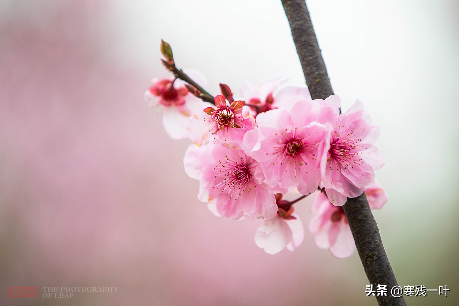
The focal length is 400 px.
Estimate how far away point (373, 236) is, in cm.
11.7
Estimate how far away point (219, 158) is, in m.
0.12
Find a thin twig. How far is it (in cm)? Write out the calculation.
Location: (193, 83)
Edges: (172, 67), (213, 102)
Apparent span = √((213 - 172)² + (102 - 67)²) = 54 px
Physical span ≈ 1.9 cm
Distance = focal length · physical span / apparent span = 400 · 1.9 / 54 = 14.1 cm
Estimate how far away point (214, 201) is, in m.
0.13
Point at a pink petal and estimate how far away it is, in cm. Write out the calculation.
Location: (273, 235)
Edges: (258, 246), (287, 224)
Apparent span = √((287 - 258)² + (246 - 224)²) = 36 px
Physical span ≈ 1.3 cm
Distance = focal length · physical span / apparent span = 400 · 1.3 / 36 = 14.4 cm
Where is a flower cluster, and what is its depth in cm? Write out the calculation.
Location: (275, 157)
Edges: (145, 95), (382, 205)
Apparent span = √((382 - 145)² + (205 - 95)²) = 261 px
Physical span ≈ 8.0 cm
Distance = focal length · physical span / apparent span = 400 · 8.0 / 261 = 12.3 cm
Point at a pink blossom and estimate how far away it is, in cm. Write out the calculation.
Location: (350, 156)
Edges: (339, 205), (360, 102)
Apparent span = √((360 - 339)² + (205 - 102)²) = 105 px
Physical span ≈ 3.2 cm
Distance = focal length · physical span / apparent span = 400 · 3.2 / 105 = 12.2 cm
